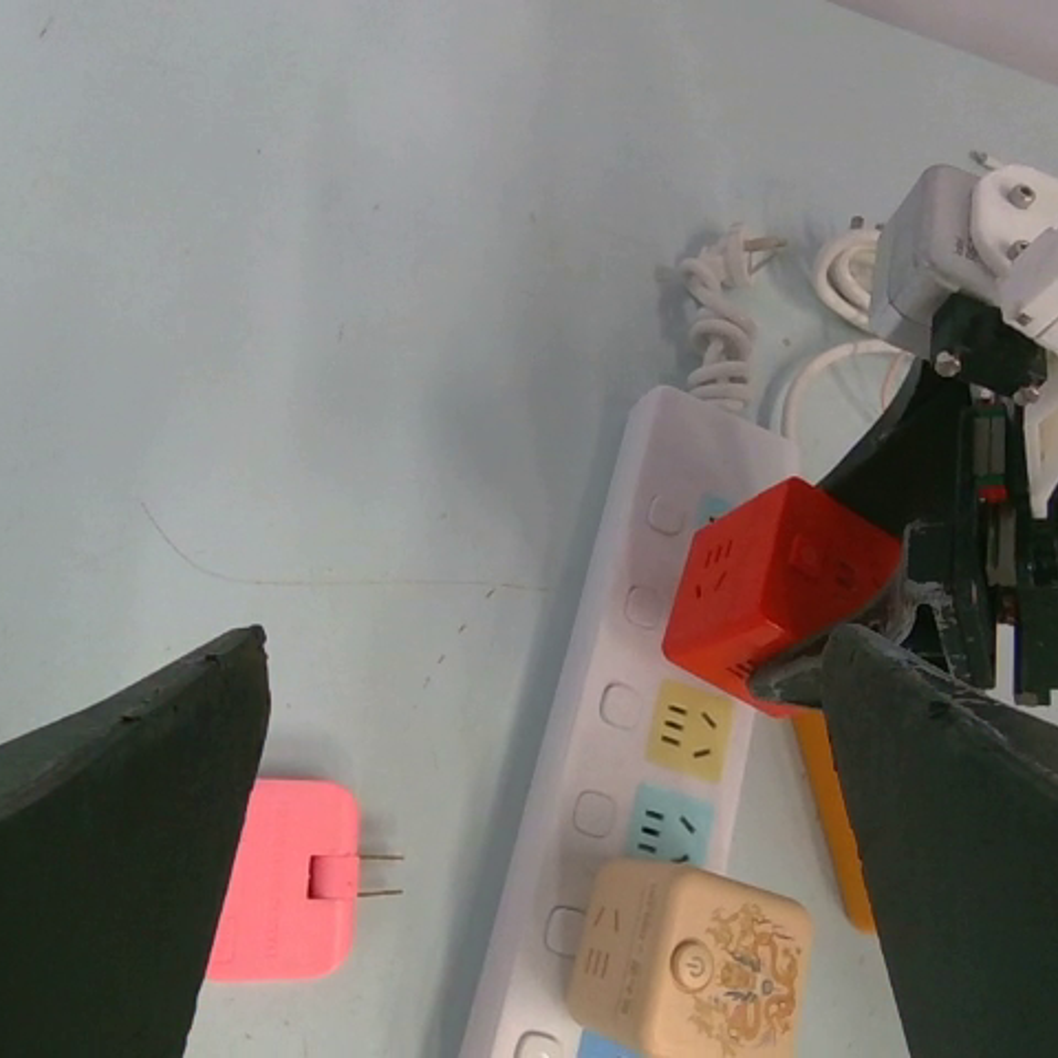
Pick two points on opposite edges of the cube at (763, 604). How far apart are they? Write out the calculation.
Actual span ≈ 7.9 cm
Endpoints: (712, 684), (832, 497)
Span in pixels = √((832 − 712)² + (684 − 497)²) = 222 px
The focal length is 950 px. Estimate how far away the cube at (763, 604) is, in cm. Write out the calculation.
Distance from the camera = focal length × actual span ÷ span in pixels = 950 × 7.9 ÷ 222 = 33.8 cm
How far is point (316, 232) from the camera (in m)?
0.413
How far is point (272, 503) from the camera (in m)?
0.372
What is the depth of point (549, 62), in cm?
48.8
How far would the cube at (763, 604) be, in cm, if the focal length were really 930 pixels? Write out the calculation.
Distance from the camera = focal length × actual span ÷ span in pixels = 930 × 7.9 ÷ 222 = 33.1 cm
